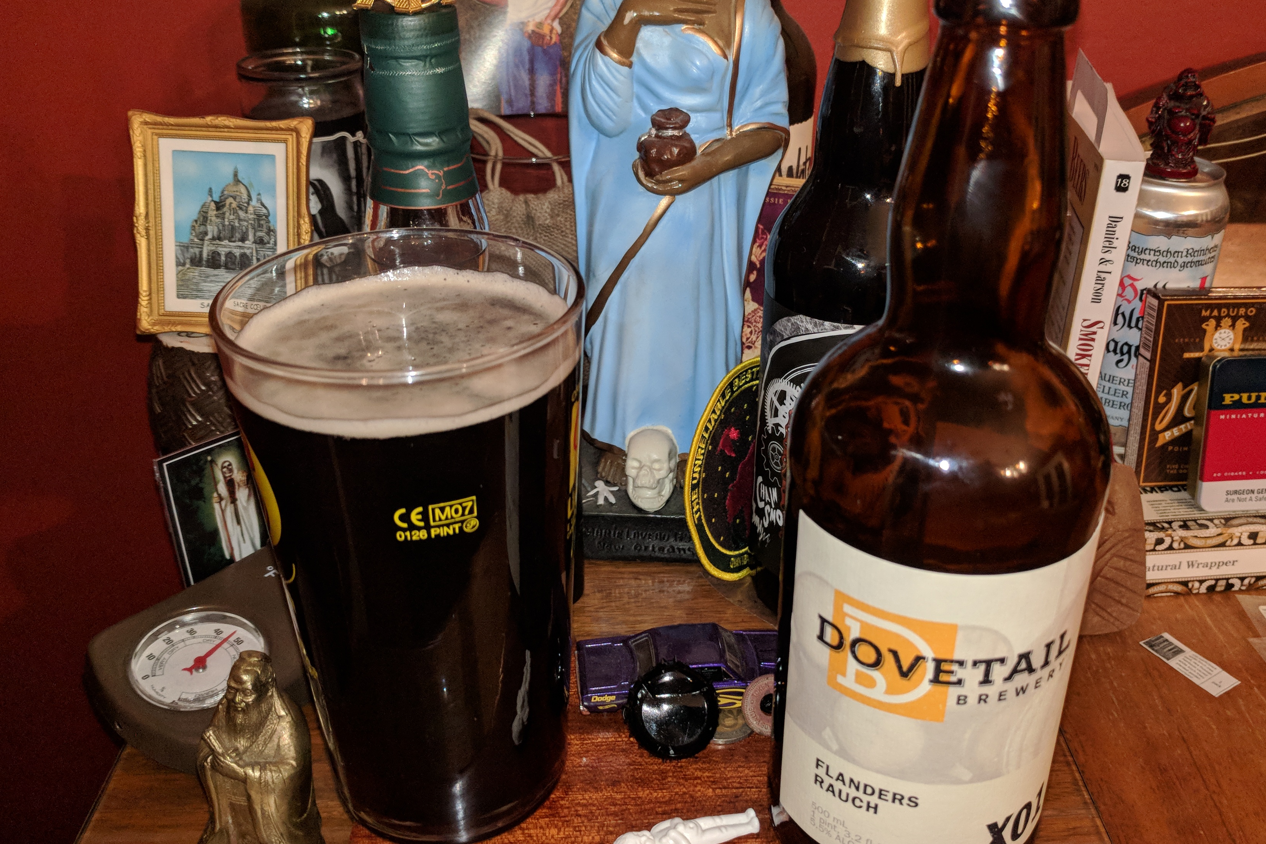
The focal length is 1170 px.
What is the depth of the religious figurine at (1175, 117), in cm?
61.4
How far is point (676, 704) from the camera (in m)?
0.353
